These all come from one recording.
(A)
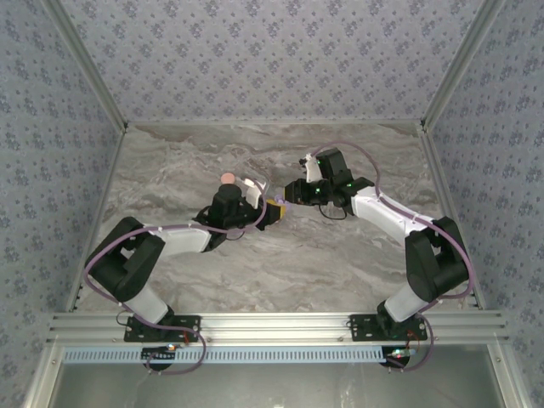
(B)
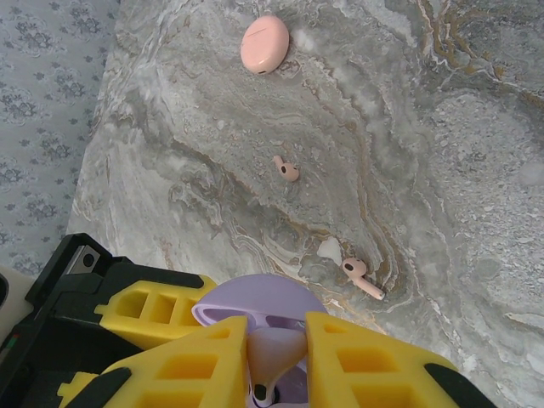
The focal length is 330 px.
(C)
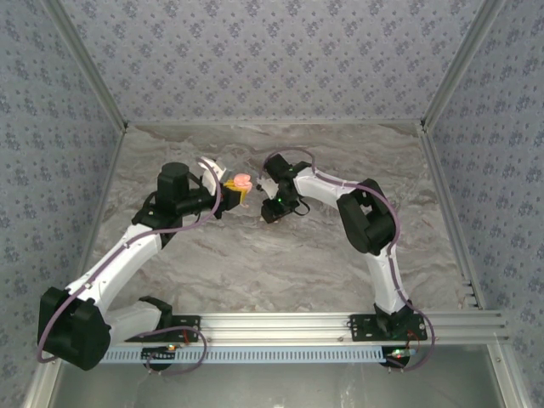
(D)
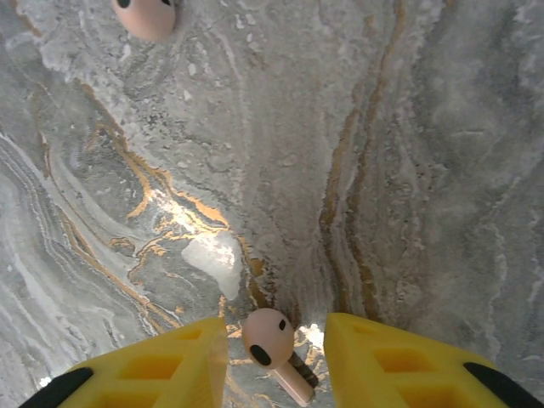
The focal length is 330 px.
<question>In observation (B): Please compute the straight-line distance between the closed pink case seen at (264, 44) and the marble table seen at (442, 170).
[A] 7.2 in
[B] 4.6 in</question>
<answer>A</answer>
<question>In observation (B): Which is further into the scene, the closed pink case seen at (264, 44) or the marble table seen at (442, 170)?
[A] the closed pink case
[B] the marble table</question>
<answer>A</answer>
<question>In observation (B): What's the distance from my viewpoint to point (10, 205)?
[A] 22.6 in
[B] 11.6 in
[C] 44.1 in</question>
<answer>A</answer>
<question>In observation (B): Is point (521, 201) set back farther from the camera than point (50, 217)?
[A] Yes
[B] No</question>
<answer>B</answer>
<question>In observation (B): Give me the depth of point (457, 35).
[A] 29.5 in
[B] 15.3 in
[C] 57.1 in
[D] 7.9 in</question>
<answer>D</answer>
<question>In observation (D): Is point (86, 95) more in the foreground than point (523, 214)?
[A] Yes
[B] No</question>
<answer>B</answer>
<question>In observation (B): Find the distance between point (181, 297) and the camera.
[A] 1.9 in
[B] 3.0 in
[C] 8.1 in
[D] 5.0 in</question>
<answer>D</answer>
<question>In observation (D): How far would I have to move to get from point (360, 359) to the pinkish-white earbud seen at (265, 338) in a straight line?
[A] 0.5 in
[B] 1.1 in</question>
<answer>B</answer>
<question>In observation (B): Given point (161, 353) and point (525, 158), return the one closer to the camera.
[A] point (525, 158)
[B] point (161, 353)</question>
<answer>B</answer>
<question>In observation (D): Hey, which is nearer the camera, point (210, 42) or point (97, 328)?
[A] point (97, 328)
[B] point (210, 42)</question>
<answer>B</answer>
